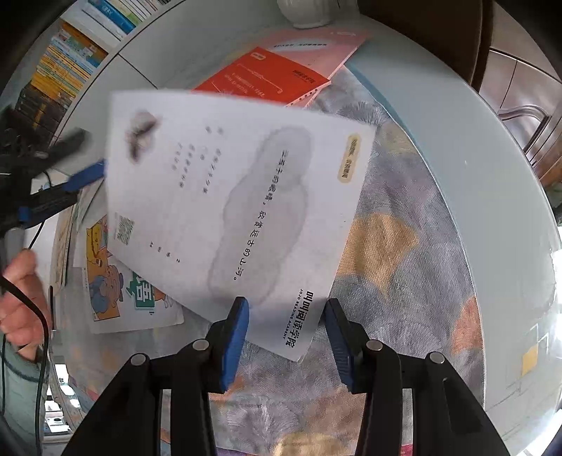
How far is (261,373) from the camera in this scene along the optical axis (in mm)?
121

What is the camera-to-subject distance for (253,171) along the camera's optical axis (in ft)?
0.456

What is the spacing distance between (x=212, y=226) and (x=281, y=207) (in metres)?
0.049

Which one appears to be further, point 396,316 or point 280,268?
point 280,268

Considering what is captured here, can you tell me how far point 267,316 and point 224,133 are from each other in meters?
0.134

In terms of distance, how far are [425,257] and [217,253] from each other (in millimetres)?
130

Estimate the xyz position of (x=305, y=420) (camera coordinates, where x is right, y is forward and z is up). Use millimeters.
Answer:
(15, 104, -114)

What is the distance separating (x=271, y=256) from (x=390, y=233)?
2.81 inches

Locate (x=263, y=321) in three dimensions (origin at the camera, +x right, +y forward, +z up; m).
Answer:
(-0.011, 0.126, -0.047)

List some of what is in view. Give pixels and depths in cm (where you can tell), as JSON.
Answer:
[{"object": "white booklet", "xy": [228, 196], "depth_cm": 14.1}, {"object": "round table", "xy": [457, 147]}, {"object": "red book", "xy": [260, 79]}]

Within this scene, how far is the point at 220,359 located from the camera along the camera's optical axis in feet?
0.224

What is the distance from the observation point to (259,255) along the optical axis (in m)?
0.132

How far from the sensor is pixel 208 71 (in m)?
0.249

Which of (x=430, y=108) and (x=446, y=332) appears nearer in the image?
(x=446, y=332)

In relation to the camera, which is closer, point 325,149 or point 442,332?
point 442,332

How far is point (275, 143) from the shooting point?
138mm

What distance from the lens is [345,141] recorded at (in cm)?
12.9

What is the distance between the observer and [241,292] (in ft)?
0.436
